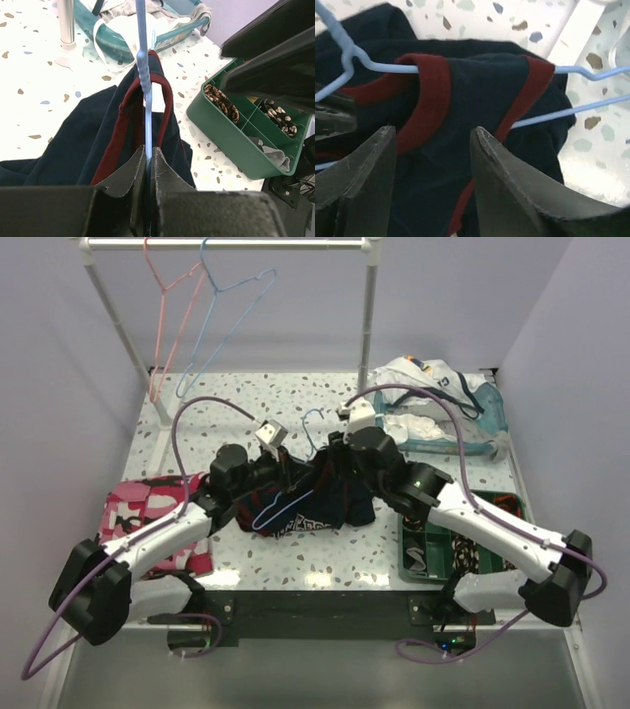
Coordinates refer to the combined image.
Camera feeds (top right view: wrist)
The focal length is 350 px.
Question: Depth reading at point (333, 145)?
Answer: Point (333, 145) is at a depth of 288 millimeters.

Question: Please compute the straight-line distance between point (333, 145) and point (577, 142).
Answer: The actual distance between point (333, 145) and point (577, 142) is close to 254 millimeters.

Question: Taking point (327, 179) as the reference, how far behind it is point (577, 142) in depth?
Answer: Compared with point (327, 179), point (577, 142) is farther from the lens by 308 millimeters.

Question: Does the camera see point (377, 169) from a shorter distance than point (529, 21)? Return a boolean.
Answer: True

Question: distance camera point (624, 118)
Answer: The z-distance from the camera to point (624, 118) is 400 millimeters.

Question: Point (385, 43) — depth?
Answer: As far as I can tell, point (385, 43) is 363 millimeters from the camera.

